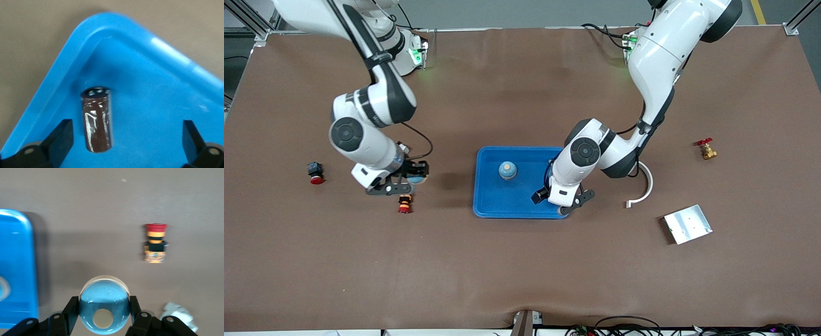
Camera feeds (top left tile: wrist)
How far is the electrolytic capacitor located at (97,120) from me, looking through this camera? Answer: Roughly 16.6cm
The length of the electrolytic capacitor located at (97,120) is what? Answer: Roughly 6.0cm
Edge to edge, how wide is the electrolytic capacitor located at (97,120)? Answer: Roughly 2.4cm
